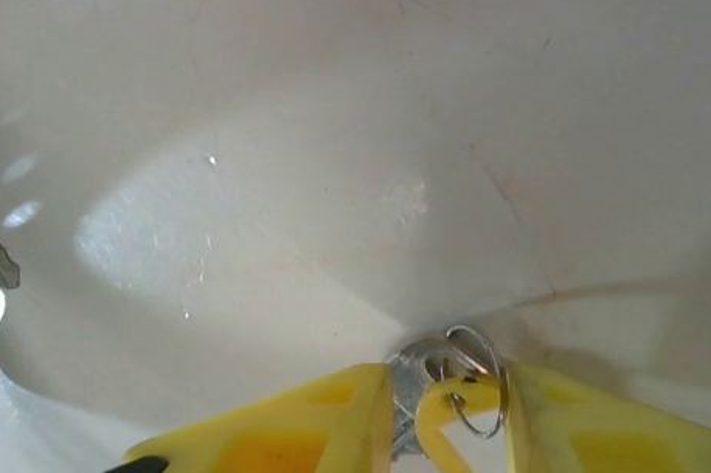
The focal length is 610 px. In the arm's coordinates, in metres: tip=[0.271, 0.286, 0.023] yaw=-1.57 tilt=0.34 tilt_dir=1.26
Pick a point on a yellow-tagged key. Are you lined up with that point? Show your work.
Yellow-tagged key: at (423, 396)
Spot straight below the gripper: (466, 358)
Error right in the picture: about -0.008 m
Error up in the picture: about -0.010 m
Picture right, in the arm's axes = (cos(yaw), sin(yaw)) = (cos(-1.57), sin(-1.57)) = (0.001, -1.000)
Picture up, in the arm's axes = (-sin(yaw), cos(yaw)) = (1.000, 0.001)
Move = error right * picture right + error up * picture up = -0.008 * (0.001, -1.000) + (-0.010) * (1.000, 0.001) = (-0.010, 0.008) m
New position = tip + move = (0.271, 0.286) + (-0.010, 0.008) = (0.261, 0.294) m
Distance to move = sqrt((-0.010)^2 + 0.008^2) = 0.013 m
Lined up (within 0.02 m)? 0.013 < 0.02, so yes
